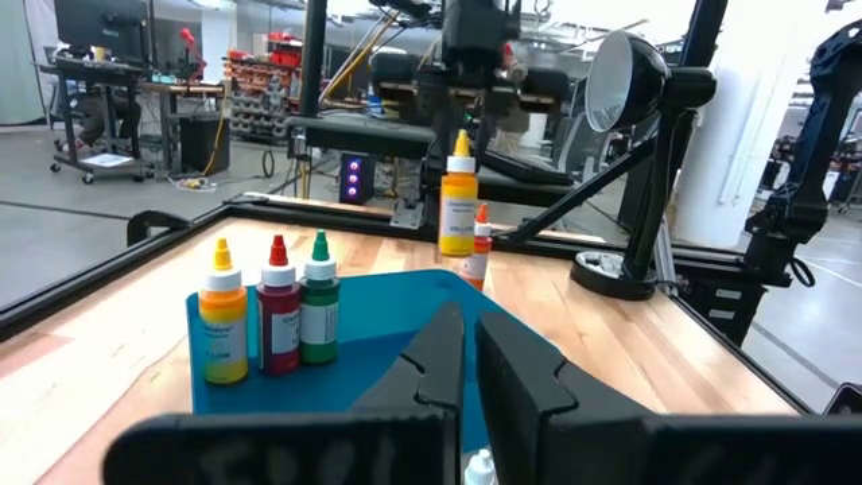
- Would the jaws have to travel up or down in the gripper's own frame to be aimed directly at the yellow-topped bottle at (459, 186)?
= down
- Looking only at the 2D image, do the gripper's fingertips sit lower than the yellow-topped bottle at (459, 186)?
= yes
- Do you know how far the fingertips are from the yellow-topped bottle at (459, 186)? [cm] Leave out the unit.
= 30.3
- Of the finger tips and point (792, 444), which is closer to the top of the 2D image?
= the finger tips
